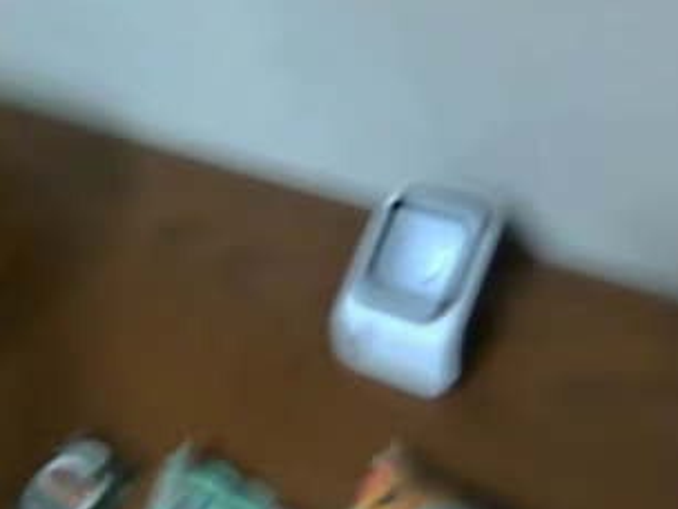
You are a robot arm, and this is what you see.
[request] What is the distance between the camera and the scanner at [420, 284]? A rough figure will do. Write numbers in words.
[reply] Five hundred nine millimetres.
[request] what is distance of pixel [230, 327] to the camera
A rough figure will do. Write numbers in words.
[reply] Six hundred five millimetres.
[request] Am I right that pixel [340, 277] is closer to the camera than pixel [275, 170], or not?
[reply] Yes.
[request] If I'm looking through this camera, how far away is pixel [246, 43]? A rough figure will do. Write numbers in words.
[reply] Five hundred eighty-two millimetres.
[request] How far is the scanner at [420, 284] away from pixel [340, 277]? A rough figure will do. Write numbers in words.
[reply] One hundred eighteen millimetres.
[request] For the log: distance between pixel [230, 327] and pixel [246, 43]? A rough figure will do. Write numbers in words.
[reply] Two hundred thirty-three millimetres.
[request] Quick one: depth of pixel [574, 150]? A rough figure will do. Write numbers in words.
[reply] Four hundred eighty-seven millimetres.
